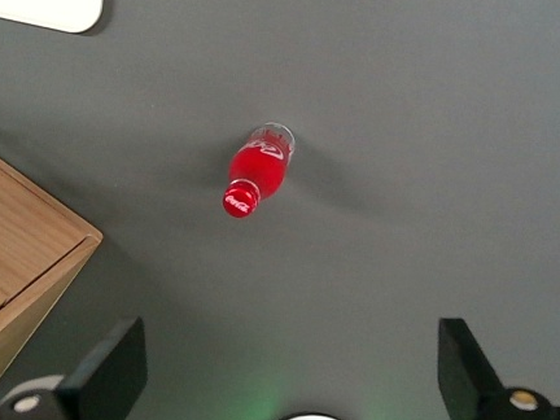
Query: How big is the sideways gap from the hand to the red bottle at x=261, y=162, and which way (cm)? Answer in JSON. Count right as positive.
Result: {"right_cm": -4.4}
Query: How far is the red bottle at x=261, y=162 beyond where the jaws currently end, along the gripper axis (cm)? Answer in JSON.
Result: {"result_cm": 31.2}
